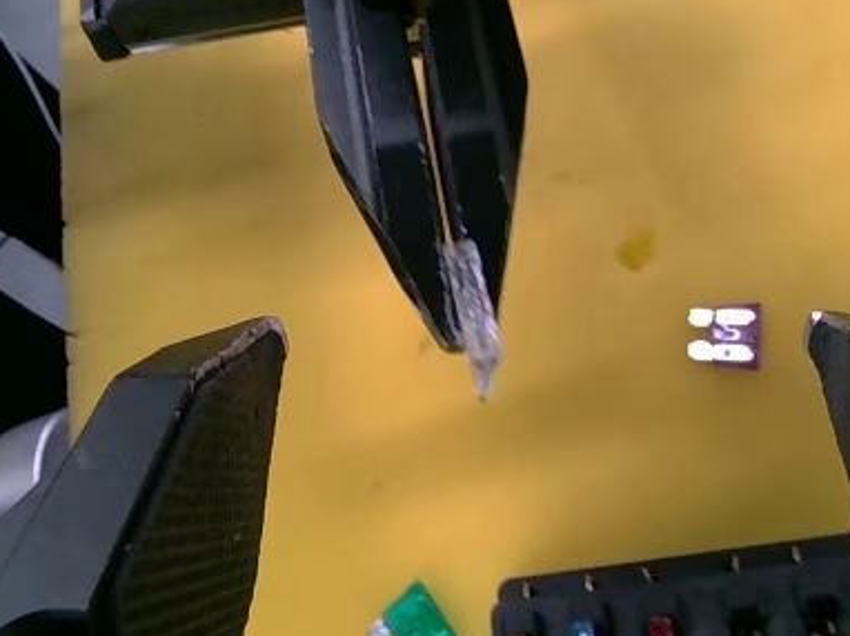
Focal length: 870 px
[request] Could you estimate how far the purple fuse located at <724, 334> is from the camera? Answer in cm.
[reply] Around 23 cm
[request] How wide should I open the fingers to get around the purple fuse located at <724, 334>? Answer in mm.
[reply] Around 16 mm
